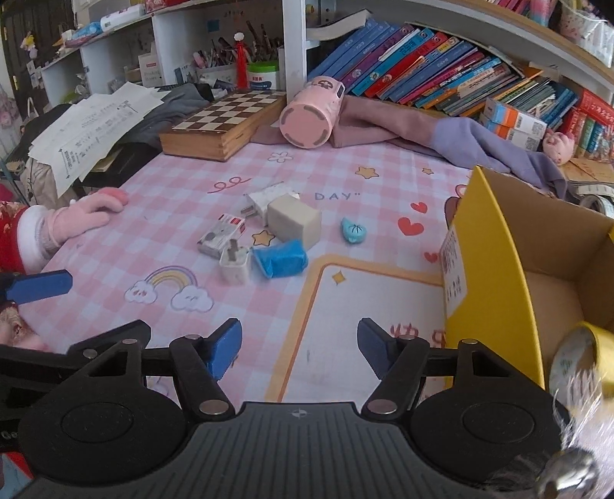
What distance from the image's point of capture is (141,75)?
0.682m

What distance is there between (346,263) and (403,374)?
230 millimetres

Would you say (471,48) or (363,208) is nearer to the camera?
(363,208)

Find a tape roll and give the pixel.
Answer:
(583, 365)

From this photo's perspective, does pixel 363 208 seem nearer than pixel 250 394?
No

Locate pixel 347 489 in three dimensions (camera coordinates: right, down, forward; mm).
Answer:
(8, 38, 34)

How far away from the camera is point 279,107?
0.555 metres

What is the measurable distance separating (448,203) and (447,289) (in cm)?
17.2

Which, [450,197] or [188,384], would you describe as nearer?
[188,384]

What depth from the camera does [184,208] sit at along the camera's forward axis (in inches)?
14.42

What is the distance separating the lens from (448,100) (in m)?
0.509

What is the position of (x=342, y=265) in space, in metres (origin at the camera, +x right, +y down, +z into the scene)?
(0.046, 0.009, 0.296)

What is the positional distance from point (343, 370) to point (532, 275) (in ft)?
0.913

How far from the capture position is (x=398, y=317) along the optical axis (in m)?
0.252

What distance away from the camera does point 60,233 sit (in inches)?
12.69

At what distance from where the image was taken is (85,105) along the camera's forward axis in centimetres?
56.2

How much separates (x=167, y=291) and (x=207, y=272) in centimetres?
4.8

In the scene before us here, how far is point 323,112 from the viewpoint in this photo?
403 millimetres
